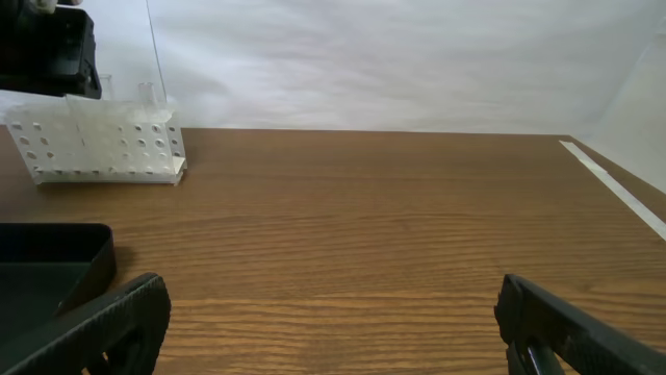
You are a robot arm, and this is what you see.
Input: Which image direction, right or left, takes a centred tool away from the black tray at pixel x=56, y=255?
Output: Right.
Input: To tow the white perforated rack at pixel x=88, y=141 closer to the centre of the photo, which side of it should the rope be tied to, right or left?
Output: Right.
